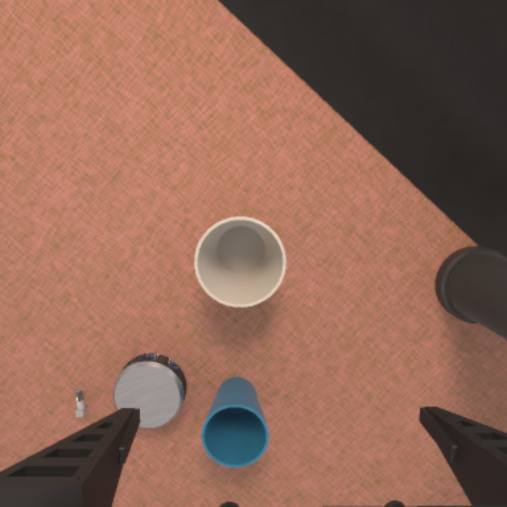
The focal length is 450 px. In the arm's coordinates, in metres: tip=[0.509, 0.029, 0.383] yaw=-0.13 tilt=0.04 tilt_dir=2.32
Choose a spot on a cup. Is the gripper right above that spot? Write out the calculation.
Cup: at (239, 262)
Spot straight below the gripper: (254, 254)
Gap right in the image ≈ -0.017 m
Gap up in the image ≈ -0.009 m
Image right, in the arm's axes = (cos(yaw), sin(yaw)) = (cos(-0.13), sin(-0.13)) = (0.992, -0.130)
Image up, in the arm's axes = (-sin(yaw), cos(yaw)) = (0.130, 0.992)
Move = gap right × image right + gap up × image up = -0.017 × (0.992, -0.130) + (-0.009) × (0.130, 0.992) = (-0.018, -0.007) m
Target = tip + move = (0.509, 0.029) + (-0.018, -0.007) = (0.491, 0.022) m
Distance to move = √((-0.018)² + (-0.007)²) = 0.019 m
Lined up (within 0.02 m)? 0.019 < 0.02, so yes
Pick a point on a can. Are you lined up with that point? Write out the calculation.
Can: at (151, 390)
Spot straight below the gripper: (254, 254)
Gap right in the image ≈ -0.120 m
Gap up in the image ≈ -0.157 m
Image right, in the arm's axes = (cos(yaw), sin(yaw)) = (cos(-0.13), sin(-0.13)) = (0.992, -0.130)
Image up, in the arm's axes = (-sin(yaw), cos(yaw)) = (0.130, 0.992)
Move = gap right × image right + gap up × image up = -0.120 × (0.992, -0.130) + (-0.157) × (0.130, 0.992) = (-0.139, -0.140) m
Target = tip + move = (0.509, 0.029) + (-0.139, -0.140) = (0.370, -0.111) m
Distance to move = √((-0.139)² + (-0.140)²) = 0.197 m
Lined up (within 0.02 m)? 0.197 ≥ 0.02, so no
